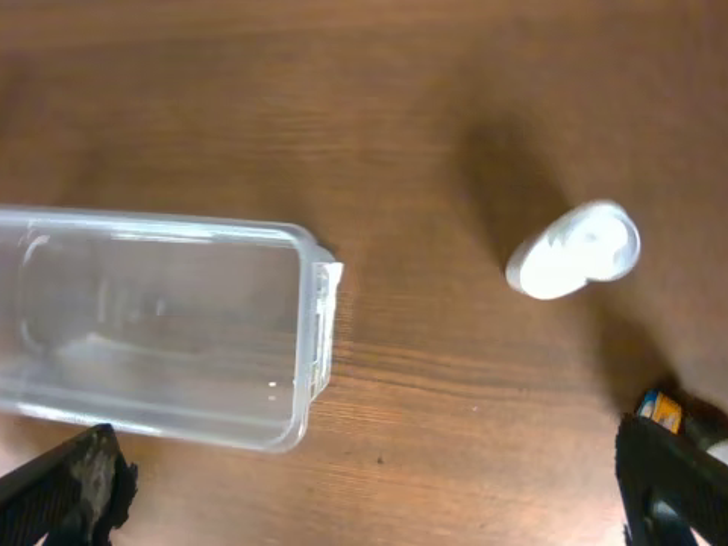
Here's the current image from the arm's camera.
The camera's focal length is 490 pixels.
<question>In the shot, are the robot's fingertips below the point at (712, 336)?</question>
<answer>Yes.</answer>
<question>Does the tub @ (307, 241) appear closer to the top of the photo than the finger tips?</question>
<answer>Yes.</answer>
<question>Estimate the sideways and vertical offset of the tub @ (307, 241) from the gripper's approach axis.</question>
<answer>Left by 25 millimetres and down by 31 millimetres.</answer>
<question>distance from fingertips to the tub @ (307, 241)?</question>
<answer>196 millimetres.</answer>
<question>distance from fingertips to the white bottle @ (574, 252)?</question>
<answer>177 millimetres.</answer>
